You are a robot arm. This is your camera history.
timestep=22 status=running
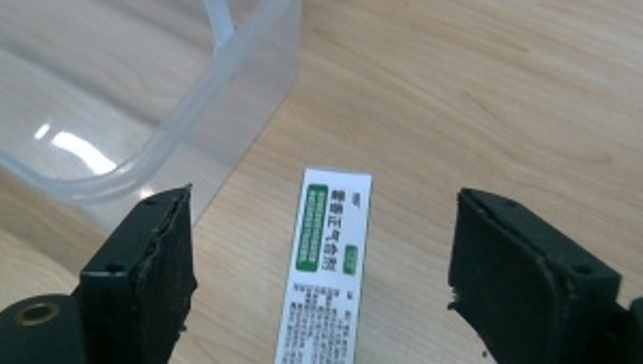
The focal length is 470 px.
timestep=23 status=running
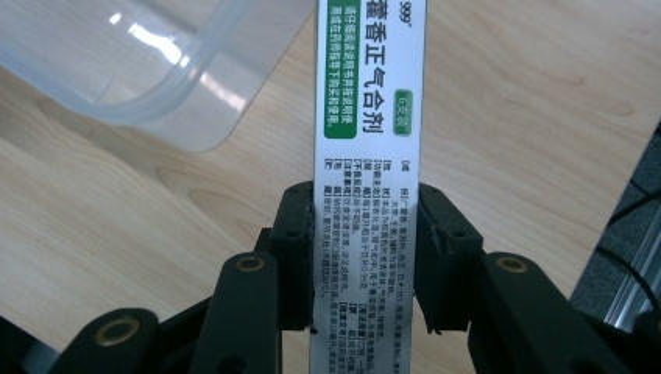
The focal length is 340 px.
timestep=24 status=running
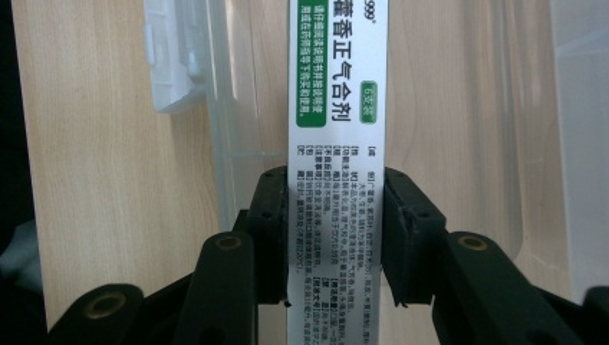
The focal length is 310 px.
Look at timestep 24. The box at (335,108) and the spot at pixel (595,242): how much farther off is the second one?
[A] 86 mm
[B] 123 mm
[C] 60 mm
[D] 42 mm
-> [B] 123 mm
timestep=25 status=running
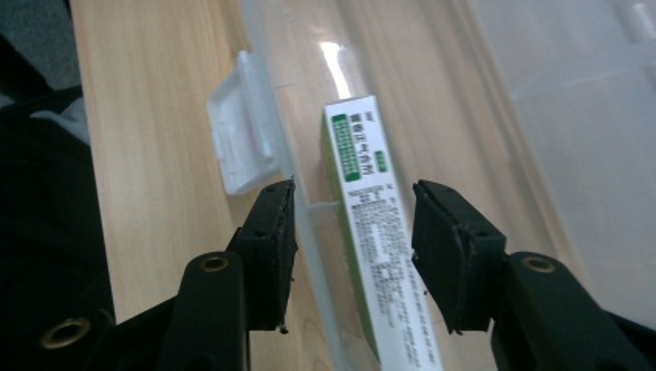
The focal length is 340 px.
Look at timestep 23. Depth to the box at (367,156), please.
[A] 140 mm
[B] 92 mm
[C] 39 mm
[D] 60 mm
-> [B] 92 mm
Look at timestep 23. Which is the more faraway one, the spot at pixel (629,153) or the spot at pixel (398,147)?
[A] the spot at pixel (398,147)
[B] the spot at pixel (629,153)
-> [B] the spot at pixel (629,153)
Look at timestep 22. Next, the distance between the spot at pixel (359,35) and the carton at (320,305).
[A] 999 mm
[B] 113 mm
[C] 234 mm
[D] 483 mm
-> [C] 234 mm
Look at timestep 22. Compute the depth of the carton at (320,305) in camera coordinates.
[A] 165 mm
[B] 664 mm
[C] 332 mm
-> [A] 165 mm
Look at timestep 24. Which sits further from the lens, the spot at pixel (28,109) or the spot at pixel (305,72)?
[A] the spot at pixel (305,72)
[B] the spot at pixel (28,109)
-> [B] the spot at pixel (28,109)
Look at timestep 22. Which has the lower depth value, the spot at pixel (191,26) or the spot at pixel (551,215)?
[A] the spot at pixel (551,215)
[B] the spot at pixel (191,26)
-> [A] the spot at pixel (551,215)
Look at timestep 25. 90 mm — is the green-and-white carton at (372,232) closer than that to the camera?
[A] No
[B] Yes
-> [A] No
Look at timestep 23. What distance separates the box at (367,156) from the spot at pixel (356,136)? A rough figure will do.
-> 6 mm
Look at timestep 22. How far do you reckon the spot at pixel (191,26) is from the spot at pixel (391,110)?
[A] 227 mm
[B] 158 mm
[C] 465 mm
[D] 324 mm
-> [B] 158 mm
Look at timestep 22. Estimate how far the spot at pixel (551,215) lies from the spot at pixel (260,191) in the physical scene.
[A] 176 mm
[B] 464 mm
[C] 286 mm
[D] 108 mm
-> [A] 176 mm
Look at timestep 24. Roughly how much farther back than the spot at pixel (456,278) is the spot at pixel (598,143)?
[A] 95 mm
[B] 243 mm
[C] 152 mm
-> [C] 152 mm
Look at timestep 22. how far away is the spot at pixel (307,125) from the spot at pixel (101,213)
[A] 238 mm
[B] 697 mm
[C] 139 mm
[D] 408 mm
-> [C] 139 mm
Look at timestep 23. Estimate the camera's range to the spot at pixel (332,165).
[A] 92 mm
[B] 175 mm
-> [A] 92 mm
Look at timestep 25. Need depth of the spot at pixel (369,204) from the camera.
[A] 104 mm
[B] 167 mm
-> [B] 167 mm
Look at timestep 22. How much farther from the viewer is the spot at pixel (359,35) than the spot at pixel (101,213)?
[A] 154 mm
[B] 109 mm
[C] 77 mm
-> [C] 77 mm
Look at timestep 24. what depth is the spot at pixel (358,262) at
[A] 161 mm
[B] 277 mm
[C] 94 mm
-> [C] 94 mm
